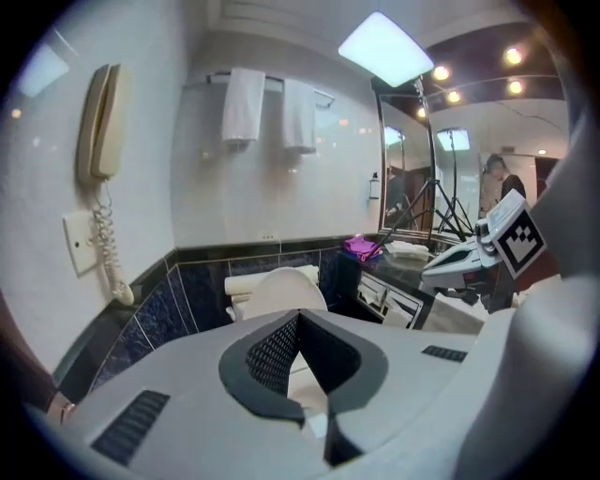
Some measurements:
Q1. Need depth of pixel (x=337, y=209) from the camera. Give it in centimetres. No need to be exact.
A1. 75 cm

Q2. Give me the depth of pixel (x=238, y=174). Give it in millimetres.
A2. 528 mm

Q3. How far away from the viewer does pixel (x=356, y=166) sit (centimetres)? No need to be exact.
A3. 74 cm

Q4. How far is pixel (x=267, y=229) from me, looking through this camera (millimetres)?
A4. 626 mm

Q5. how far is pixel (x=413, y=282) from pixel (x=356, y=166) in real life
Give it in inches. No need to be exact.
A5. 26 in

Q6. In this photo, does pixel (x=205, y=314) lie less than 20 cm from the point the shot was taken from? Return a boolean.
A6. False

